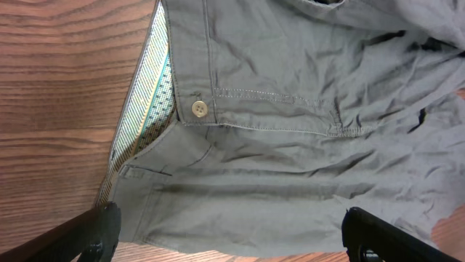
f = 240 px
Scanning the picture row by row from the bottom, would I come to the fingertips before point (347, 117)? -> Yes.
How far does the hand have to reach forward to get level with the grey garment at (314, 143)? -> 17.3 centimetres.
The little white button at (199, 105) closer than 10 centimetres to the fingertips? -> No.
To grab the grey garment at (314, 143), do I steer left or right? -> Right.
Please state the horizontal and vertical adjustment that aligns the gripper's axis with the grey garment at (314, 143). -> 9.5 centimetres to the right, 6.2 centimetres down.
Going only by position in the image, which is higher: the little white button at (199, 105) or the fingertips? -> The little white button at (199, 105).
